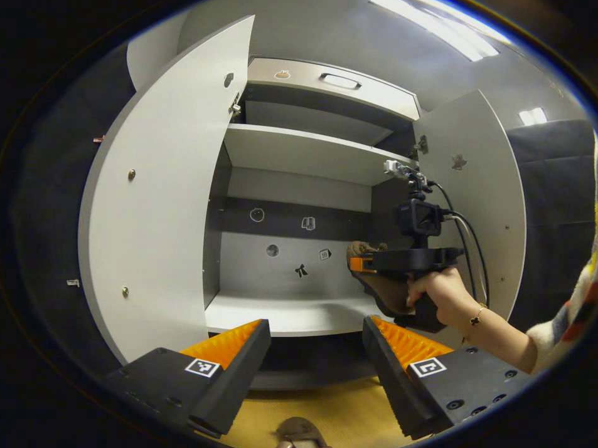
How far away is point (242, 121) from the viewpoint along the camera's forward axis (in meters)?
0.536

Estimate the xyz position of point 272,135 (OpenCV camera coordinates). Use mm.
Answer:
(-65, -228, 415)

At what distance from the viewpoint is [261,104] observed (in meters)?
0.493

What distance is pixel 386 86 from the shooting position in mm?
449

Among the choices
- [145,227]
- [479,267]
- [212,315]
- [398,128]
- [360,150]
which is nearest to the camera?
[145,227]

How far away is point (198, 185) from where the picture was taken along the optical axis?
0.277 m

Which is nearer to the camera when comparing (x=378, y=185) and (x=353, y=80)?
(x=353, y=80)

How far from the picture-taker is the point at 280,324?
1.223 feet

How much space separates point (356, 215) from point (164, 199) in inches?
23.80

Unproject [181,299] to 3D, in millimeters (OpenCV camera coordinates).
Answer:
(-162, 114, 221)

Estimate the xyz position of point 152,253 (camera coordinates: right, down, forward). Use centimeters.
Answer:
(-14.4, 3.1, 15.6)

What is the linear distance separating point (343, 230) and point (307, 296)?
0.274 m

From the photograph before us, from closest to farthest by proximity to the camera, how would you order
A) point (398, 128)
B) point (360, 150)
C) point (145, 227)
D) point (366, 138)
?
1. point (145, 227)
2. point (360, 150)
3. point (398, 128)
4. point (366, 138)

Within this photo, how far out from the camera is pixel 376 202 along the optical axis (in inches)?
26.11

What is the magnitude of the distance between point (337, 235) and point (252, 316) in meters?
0.397

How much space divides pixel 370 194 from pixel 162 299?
0.705m

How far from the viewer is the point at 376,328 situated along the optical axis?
0.120 metres

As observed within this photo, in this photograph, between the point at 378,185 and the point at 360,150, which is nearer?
the point at 360,150

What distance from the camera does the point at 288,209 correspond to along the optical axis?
63.6cm

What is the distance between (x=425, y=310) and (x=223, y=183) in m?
0.569

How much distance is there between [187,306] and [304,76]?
633 millimetres

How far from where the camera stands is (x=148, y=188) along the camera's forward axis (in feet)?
0.459
